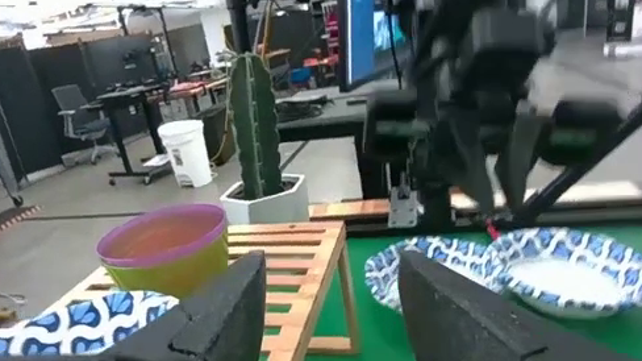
Operator: How far in front of the end effector tip, along its axis, is the green bowl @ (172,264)?
[1] 334 millimetres [2] 204 millimetres
Robot: [2]
Operator: How big is the sideways gap from the hand to the green bowl, and which way?
[1] 108 millimetres to the right [2] 108 millimetres to the left
Robot: [2]
